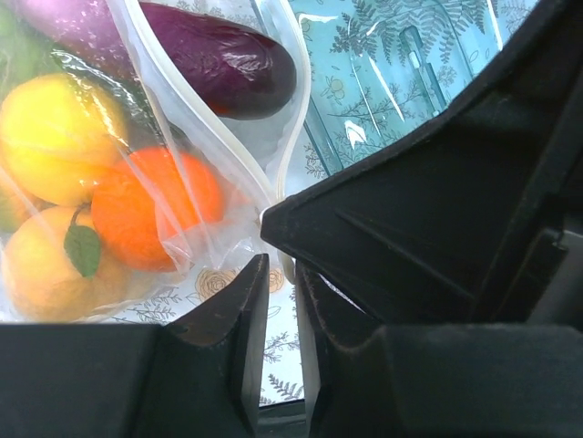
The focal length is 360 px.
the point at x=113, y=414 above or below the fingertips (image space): below
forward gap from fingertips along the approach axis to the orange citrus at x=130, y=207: 0.05 m
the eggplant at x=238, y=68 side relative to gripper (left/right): left
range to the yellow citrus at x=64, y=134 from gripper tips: 0.14 m
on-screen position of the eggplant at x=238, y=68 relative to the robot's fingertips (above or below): above
